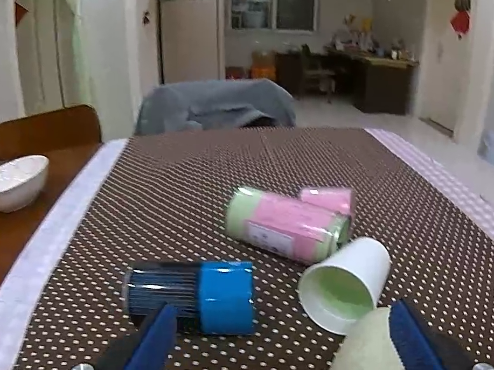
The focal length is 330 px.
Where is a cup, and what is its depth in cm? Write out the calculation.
Position in the image: (342, 288)
Endpoints: (309, 316), (385, 248)
Apparent size = sqrt((385 - 309)**2 + (316 - 248)**2) = 102 px
Actual size ~ 10.1 cm
Distance = focal length * actual size / apparent size = 330 * 10.1 / 102 = 32.7 cm
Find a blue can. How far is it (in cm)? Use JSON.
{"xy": [210, 295], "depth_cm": 25.7}
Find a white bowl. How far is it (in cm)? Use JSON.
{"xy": [4, 195], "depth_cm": 42.0}
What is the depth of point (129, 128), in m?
2.238
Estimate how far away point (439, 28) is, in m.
3.240
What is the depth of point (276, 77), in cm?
452.2
